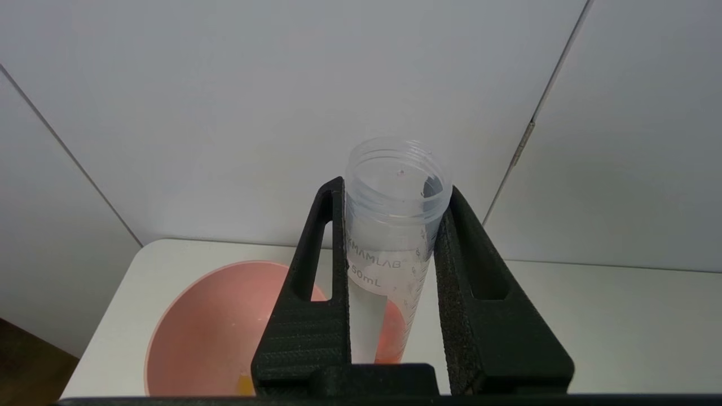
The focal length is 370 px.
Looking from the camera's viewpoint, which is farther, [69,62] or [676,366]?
[676,366]

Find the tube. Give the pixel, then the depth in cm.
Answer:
(389, 248), 11.0 cm

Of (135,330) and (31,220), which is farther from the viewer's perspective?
(31,220)

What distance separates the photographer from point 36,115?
0.971 ft

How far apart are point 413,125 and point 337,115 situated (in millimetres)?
61

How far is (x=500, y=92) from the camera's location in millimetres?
262

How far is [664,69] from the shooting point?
0.24m

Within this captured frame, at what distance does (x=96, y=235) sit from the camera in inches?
17.33

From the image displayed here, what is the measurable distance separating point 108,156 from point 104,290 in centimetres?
34.3

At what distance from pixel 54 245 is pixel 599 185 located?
628 mm

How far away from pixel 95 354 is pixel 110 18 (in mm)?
319

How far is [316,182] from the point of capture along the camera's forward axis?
1.134 ft

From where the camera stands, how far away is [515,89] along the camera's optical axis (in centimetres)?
26.0

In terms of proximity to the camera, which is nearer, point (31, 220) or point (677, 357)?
point (677, 357)

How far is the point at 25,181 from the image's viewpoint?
1.190 ft

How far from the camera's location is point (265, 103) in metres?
0.28

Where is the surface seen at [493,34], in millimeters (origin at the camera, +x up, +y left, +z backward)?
(106, -87, -230)

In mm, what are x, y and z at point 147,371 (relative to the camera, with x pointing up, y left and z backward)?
(-130, 160, -274)
